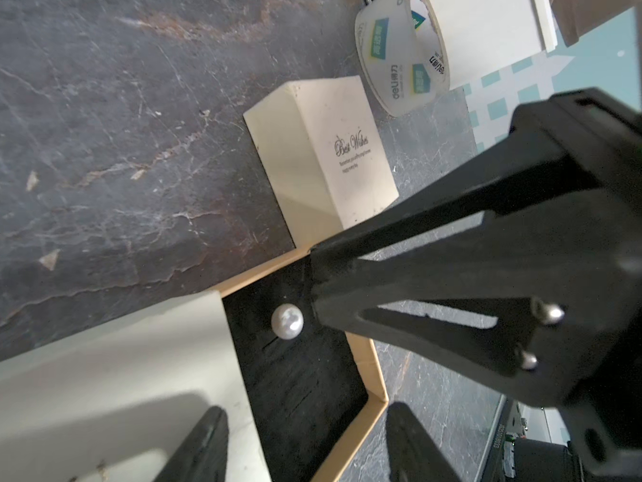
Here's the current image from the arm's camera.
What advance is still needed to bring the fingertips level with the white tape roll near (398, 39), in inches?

10.1 inches

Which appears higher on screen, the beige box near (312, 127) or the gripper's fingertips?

the beige box near (312, 127)

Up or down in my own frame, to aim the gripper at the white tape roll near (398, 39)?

up

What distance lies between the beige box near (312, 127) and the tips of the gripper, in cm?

12.1 centimeters

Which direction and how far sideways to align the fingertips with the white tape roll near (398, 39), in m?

0.080 meters to the right

